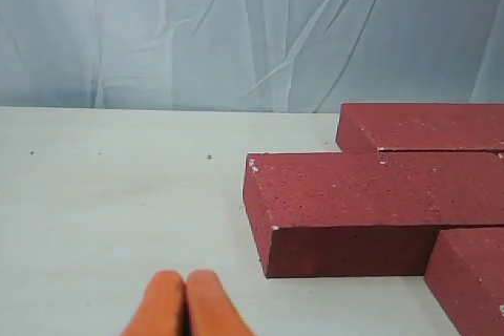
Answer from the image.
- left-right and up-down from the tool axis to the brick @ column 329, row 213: right 4.5 inches; down 3.8 inches
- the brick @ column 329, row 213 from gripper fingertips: 11.9 inches
